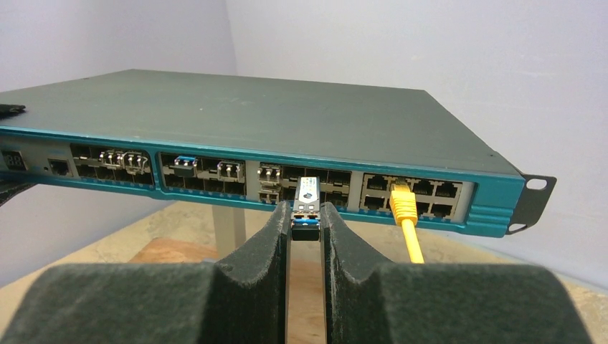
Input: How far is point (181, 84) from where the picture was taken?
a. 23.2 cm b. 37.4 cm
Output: b. 37.4 cm
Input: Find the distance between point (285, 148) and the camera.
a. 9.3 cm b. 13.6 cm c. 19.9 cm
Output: c. 19.9 cm
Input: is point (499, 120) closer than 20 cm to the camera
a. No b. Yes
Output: a. No
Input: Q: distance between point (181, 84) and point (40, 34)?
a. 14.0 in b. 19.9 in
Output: a. 14.0 in
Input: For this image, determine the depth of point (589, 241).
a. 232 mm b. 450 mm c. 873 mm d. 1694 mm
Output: b. 450 mm
